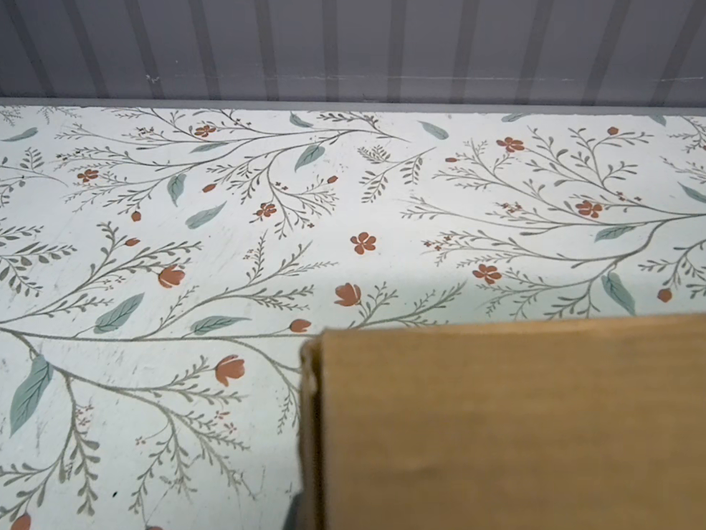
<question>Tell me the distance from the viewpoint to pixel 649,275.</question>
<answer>approx. 28.2cm</answer>
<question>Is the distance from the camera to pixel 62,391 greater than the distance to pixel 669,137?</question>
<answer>no</answer>
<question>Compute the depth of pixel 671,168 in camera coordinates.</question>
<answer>approx. 34.2cm</answer>
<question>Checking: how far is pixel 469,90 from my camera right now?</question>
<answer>approx. 43.2cm</answer>
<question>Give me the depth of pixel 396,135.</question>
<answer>approx. 37.2cm</answer>
